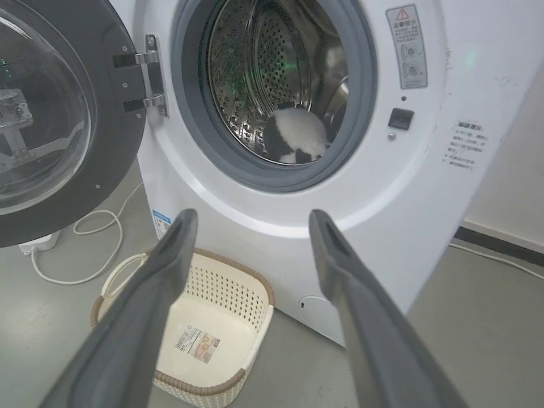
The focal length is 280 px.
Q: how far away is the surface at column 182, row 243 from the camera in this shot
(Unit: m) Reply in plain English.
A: The range from the camera to the surface at column 182, row 243 is 0.088 m.
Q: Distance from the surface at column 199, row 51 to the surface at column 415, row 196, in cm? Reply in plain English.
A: Straight-line distance, the surface at column 415, row 196 to the surface at column 199, row 51: 40.7 cm.
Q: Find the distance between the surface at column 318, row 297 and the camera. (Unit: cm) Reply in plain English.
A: The surface at column 318, row 297 is at a depth of 52.5 cm.
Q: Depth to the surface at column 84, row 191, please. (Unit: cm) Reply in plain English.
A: From the viewpoint of this photo, the surface at column 84, row 191 is 46.3 cm away.
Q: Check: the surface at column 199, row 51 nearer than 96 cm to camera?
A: yep
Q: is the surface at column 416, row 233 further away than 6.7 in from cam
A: yep
